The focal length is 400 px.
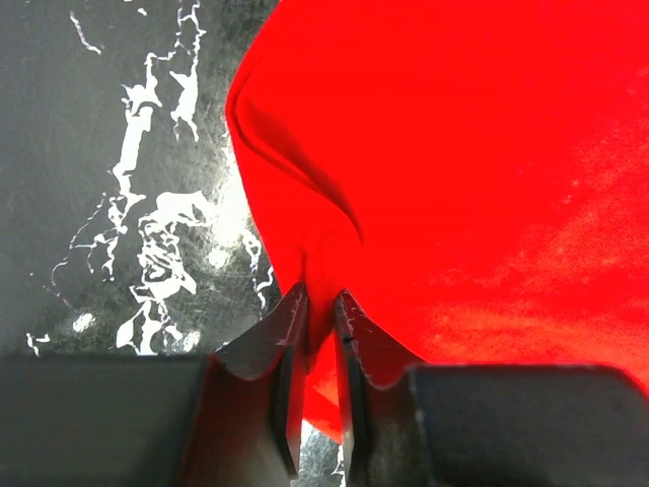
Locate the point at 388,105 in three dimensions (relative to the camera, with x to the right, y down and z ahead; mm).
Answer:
(20, -46, 128)

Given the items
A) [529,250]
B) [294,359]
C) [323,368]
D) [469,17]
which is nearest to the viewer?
[294,359]

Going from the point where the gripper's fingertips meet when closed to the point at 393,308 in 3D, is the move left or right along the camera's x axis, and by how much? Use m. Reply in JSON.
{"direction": "right", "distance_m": 0.029}

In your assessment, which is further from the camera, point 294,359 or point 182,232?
point 182,232

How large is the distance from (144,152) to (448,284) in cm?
12.2

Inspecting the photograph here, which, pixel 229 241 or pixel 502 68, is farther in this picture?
pixel 229 241

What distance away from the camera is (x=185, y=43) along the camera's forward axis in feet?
0.414

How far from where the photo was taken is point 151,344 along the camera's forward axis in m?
0.173

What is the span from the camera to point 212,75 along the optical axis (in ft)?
0.424

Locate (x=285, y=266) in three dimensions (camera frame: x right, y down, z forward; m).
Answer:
(-0.016, 0.007, 0.151)

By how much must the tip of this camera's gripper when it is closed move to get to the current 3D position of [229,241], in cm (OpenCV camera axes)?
(-3.5, -2.1, 0.2)

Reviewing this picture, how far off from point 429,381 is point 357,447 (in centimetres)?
3.8

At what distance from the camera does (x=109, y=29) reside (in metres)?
0.127

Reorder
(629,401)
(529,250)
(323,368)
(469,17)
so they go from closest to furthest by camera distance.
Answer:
(629,401) < (469,17) < (529,250) < (323,368)

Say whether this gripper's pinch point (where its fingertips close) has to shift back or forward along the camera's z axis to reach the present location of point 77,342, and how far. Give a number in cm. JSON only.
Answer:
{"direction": "forward", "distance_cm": 2.7}

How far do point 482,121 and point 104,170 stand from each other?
5.27 inches

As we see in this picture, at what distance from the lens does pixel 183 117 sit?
135mm

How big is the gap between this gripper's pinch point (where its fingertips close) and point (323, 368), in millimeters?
35

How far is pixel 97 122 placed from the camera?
0.453ft

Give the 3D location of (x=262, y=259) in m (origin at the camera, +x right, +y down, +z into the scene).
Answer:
(-0.025, 0.005, 0.153)

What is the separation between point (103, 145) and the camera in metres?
0.141

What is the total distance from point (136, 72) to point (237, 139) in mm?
41

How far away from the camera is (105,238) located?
155 mm

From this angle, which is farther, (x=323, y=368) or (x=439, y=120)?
(x=323, y=368)

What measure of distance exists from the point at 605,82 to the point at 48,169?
19.3 centimetres

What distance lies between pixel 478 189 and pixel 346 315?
6.6 centimetres

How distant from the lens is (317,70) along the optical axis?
0.125m
